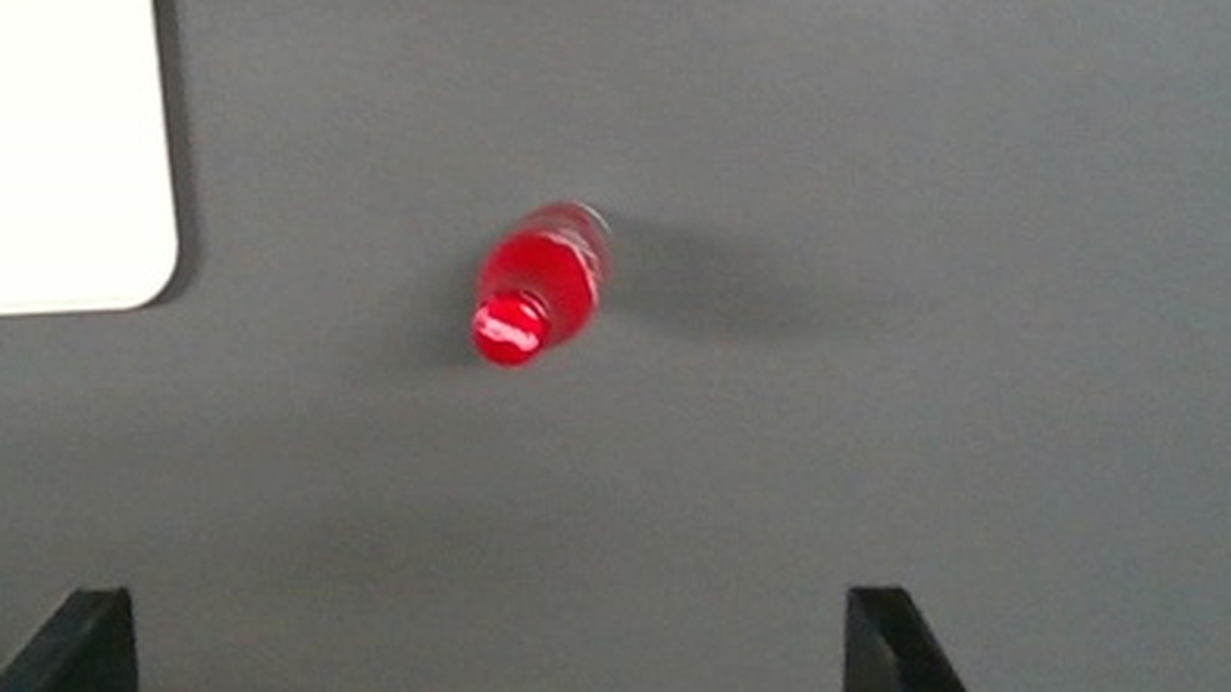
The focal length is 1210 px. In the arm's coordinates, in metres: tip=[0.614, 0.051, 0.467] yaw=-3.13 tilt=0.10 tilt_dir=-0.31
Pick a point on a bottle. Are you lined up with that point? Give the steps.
Bottle: pixel (543, 273)
Where the gripper would land: (624, 207)
Error right in the image ≈ -0.028 m
Error up in the image ≈ -0.012 m
Image right, in the arm's axes = (cos(yaw), sin(yaw)) = (cos(-3.13), sin(-3.13)) = (-1.000, -0.012)
Image up, in the arm's axes = (-sin(yaw), cos(yaw)) = (0.012, -1.000)
Move = error right × image right + error up × image up = -0.028 × (-1.000, -0.012) + (-0.012) × (0.012, -1.000) = (0.028, 0.012) m
Goal = tip + move = (0.614, 0.051) + (0.028, 0.012) = (0.642, 0.063) m
Distance to move = √(0.028² + 0.012²) = 0.030 m
Lined up (within 0.02 m)? 0.030 ≥ 0.02, so no
